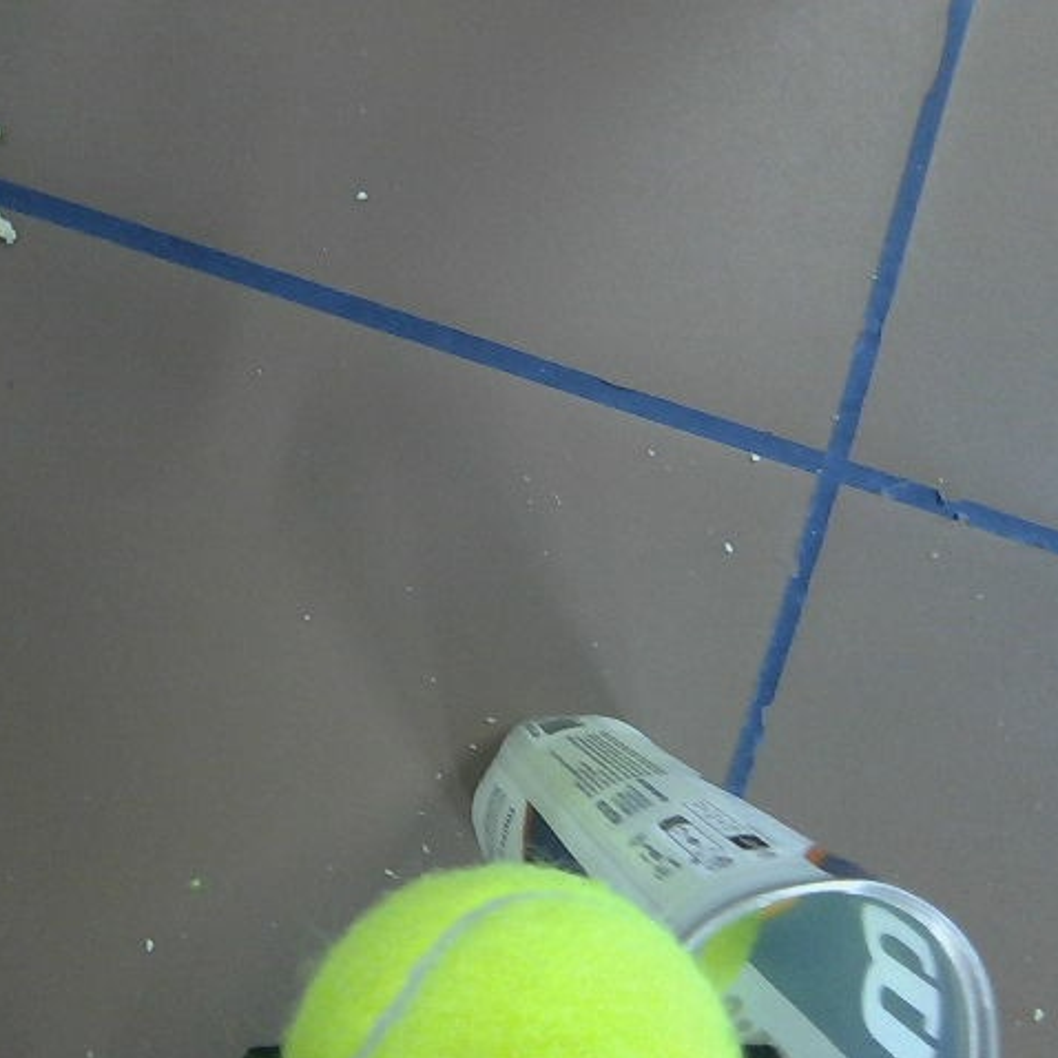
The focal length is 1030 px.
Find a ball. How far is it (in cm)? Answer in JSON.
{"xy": [507, 974], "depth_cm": 14.8}
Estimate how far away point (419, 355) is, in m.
0.398
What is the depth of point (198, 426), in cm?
38.9
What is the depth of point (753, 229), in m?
0.414
